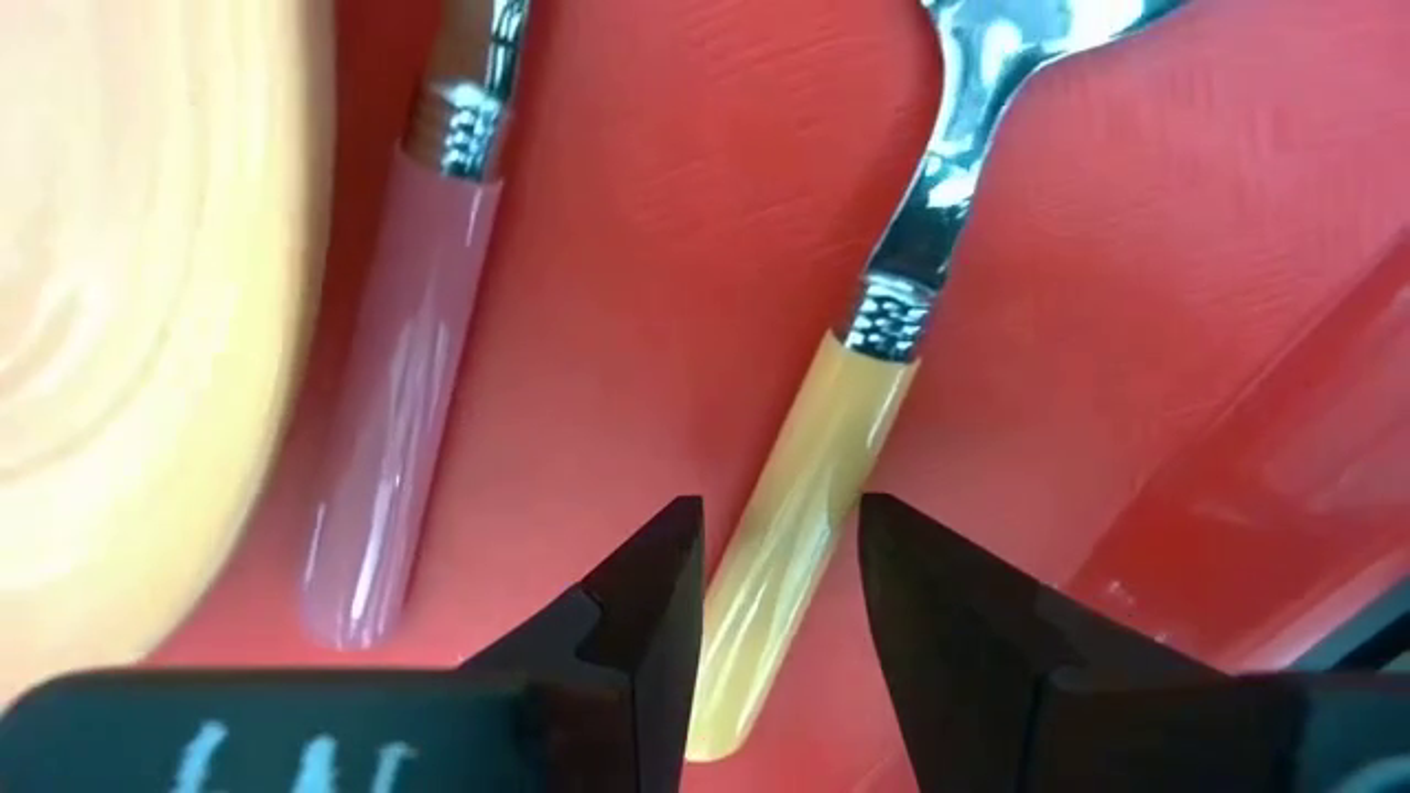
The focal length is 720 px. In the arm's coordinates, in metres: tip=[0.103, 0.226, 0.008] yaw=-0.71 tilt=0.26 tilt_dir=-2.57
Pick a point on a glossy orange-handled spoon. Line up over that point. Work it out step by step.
Glossy orange-handled spoon: pixel (827, 472)
Where the gripper would land: (780, 522)
Error right in the image ~ 0.006 m
Error up in the image ~ 0.010 m
Image right, in the arm's axes = (cos(yaw), sin(yaw)) = (cos(-0.71), sin(-0.71)) = (0.758, -0.652)
Image up, in the arm's axes = (-sin(yaw), cos(yaw)) = (0.652, 0.758)
Move = error right * image right + error up * image up = 0.006 * (0.758, -0.652) + 0.010 * (0.652, 0.758) = (0.011, 0.004) m
Target = tip + move = (0.103, 0.226) + (0.011, 0.004) = (0.114, 0.230) m
Length of the move = sqrt(0.011**2 + 0.004**2) = 0.012 m
Already lined up (within 0.02 m)? 0.012 < 0.02, so yes
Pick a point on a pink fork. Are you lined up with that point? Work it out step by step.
Pink fork: pixel (408, 430)
Where the gripper would land: (780, 522)
Error right in the image ~ -0.054 m
Error up in the image ~ 0.014 m
Image right, in the arm's axes = (cos(yaw), sin(yaw)) = (cos(-0.71), sin(-0.71)) = (0.758, -0.652)
Image up, in the arm's axes = (-sin(yaw), cos(yaw)) = (0.652, 0.758)
Move = error right * image right + error up * image up = -0.054 * (0.758, -0.652) + 0.014 * (0.652, 0.758) = (-0.032, 0.046) m
Target = tip + move = (0.103, 0.226) + (-0.032, 0.046) = (0.071, 0.272) m
Length of the move = sqrt((-0.032)**2 + 0.046**2) = 0.056 m
Lined up (within 0.02 m)? 0.056 >= 0.02, so no
